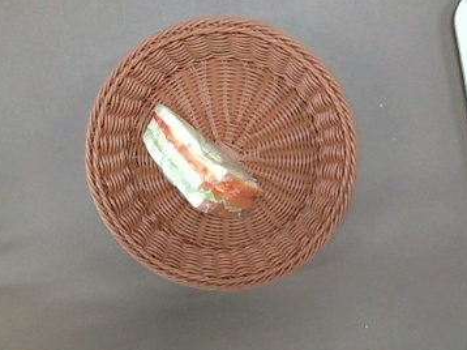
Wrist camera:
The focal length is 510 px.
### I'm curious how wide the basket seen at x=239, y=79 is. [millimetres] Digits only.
291

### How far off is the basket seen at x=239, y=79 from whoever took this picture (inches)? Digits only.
22.4

